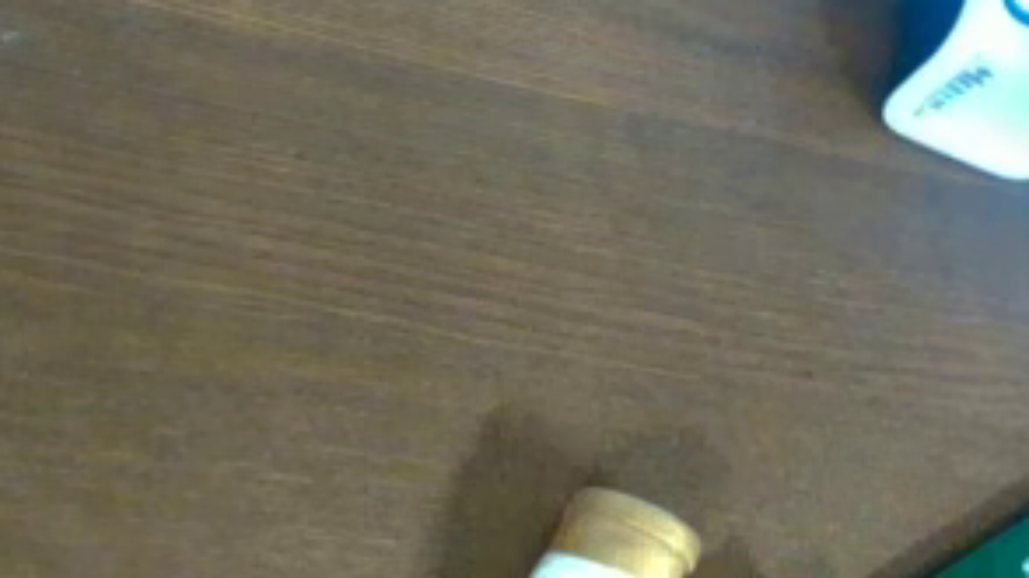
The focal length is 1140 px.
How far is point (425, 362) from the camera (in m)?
0.41
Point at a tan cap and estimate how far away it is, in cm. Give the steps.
Location: (621, 534)
Edge pixels: (565, 508), (692, 568)
Span in the image = sqrt((692 - 565)^2 + (568 - 508)^2) = 140 px
Physical span ≈ 4.6 cm
Distance from the camera = focal length * physical span / span in the image = 1140 * 4.6 / 140 = 37.5 cm
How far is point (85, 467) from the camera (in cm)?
36.3
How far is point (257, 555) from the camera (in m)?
0.38
